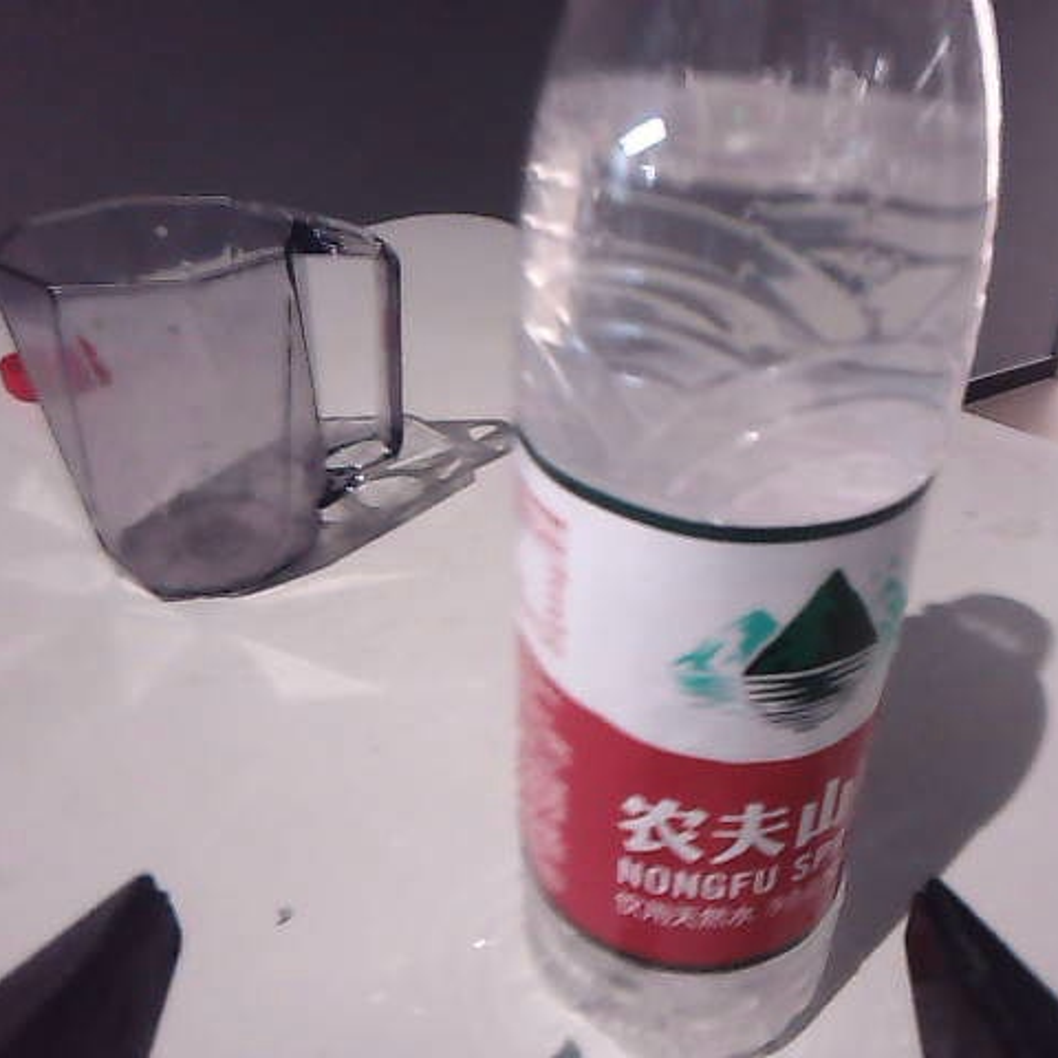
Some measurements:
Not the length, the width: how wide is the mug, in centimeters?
Something like 10.7 centimeters.
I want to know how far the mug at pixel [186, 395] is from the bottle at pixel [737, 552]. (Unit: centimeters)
approx 20.4 centimeters
